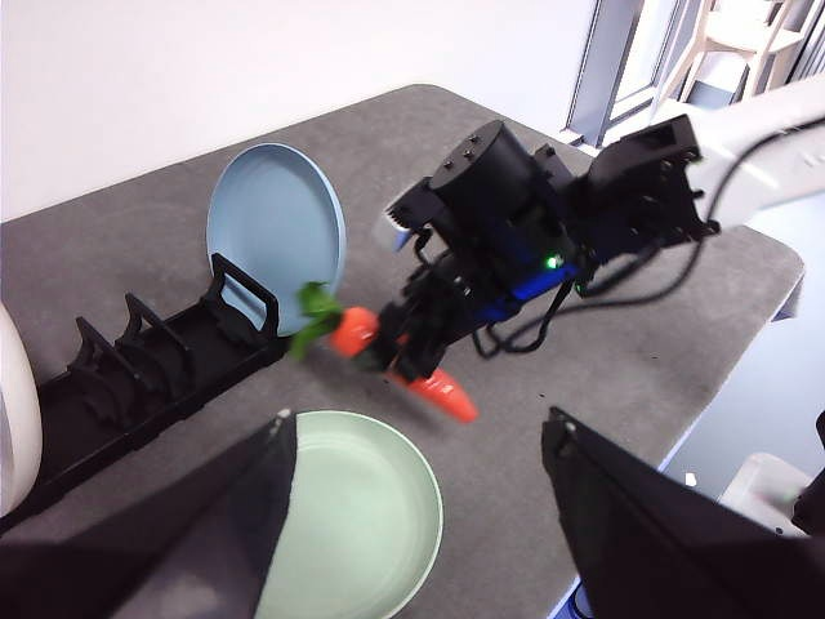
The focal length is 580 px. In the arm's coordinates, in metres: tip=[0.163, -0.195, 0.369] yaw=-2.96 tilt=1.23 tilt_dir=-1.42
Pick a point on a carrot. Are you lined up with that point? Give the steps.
Carrot: at (440, 392)
Spot straight below the gripper: below the image
Gap right in the image ≈ 0.041 m
Gap up in the image ≈ 0.273 m
Image right, in the arm's axes = (cos(yaw), sin(yaw)) = (cos(-2.96), sin(-2.96)) = (-0.984, -0.181)
Image up, in the arm's axes = (-sin(yaw), cos(yaw)) = (0.181, -0.984)
Move = gap right × image right + gap up × image up = 0.041 × (-0.984, -0.181) + 0.273 × (0.181, -0.984) = (0.009, -0.276) m
Target = tip + move = (0.163, -0.195) + (0.009, -0.276) = (0.172, -0.471) m
Length of the move = √(0.009² + (-0.276)²) = 0.276 m
Lined up (within 0.02 m)? 0.276 ≥ 0.02, so no
